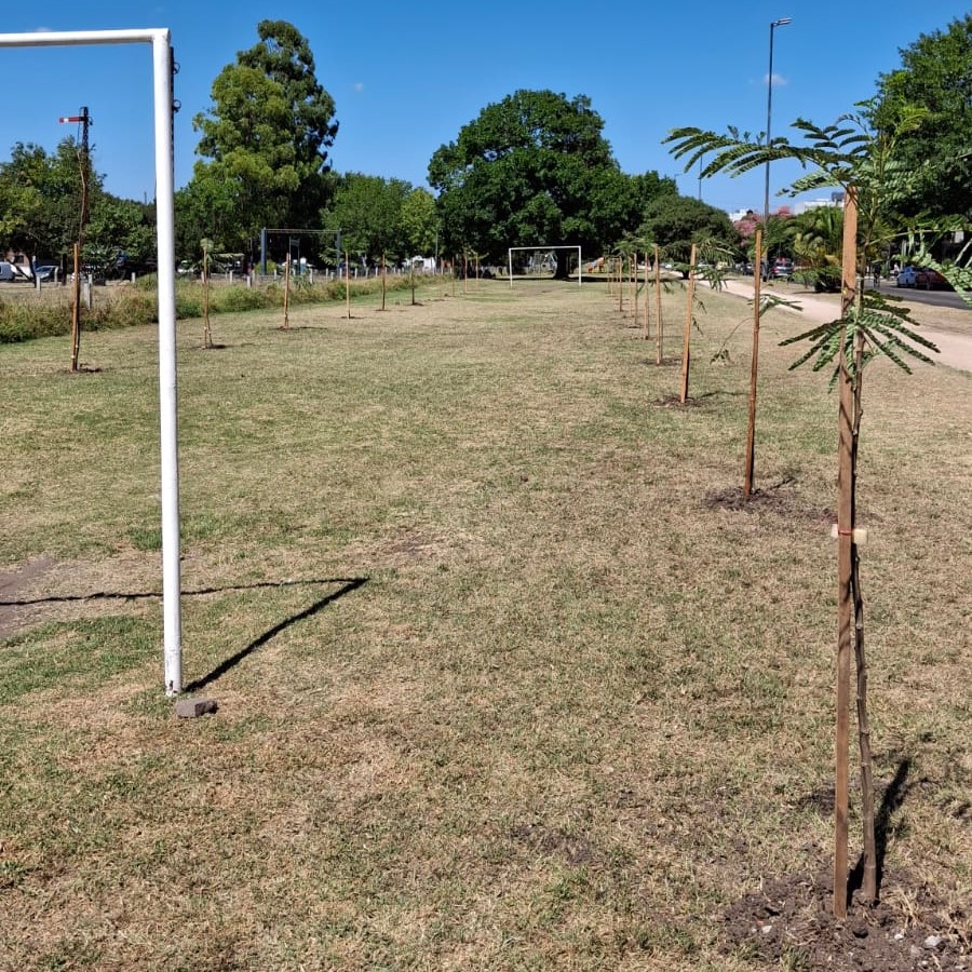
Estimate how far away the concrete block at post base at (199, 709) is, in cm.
422.3
